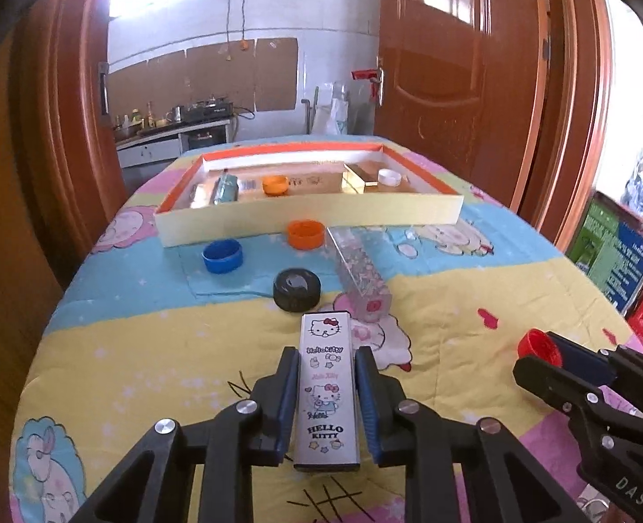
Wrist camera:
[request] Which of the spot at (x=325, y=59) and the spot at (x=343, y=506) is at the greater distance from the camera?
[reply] spot at (x=325, y=59)
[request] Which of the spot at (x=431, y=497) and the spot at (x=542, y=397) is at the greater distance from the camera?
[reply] spot at (x=542, y=397)
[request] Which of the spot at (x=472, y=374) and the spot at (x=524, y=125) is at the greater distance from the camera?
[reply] spot at (x=524, y=125)
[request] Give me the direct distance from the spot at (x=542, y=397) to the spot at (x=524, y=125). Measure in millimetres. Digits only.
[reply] 657
